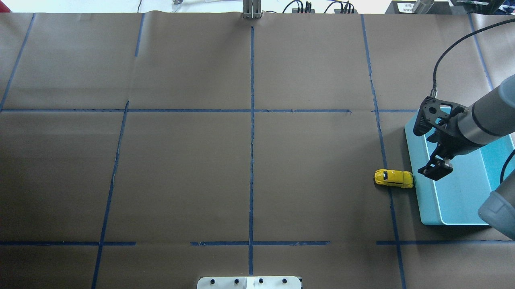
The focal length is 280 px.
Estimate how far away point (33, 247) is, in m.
0.745
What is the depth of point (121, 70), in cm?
94.4
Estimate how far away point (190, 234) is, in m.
0.763
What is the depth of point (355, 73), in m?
0.948
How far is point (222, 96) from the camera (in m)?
0.916
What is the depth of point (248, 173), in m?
0.824
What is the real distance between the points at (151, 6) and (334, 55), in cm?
79.8
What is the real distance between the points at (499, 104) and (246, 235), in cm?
60.6
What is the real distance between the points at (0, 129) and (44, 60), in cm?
26.6
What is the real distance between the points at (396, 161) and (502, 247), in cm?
34.7
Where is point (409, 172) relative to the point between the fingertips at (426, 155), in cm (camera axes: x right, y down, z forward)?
2.1, 5.3, 11.6
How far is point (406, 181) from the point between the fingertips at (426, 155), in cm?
12.9
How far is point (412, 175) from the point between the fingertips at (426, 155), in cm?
13.7
